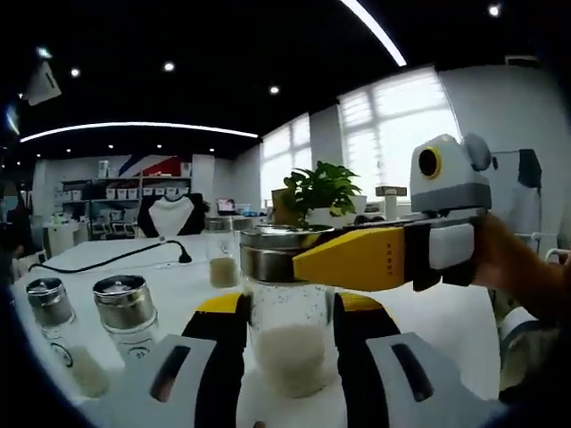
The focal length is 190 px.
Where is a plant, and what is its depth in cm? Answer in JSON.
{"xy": [324, 187], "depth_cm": 87.0}
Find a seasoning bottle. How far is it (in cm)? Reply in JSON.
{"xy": [219, 232], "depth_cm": 29.1}
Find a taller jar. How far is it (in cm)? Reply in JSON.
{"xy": [292, 309], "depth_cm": 8.8}
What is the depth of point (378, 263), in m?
0.067
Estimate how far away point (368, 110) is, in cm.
224.6
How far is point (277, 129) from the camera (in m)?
3.910
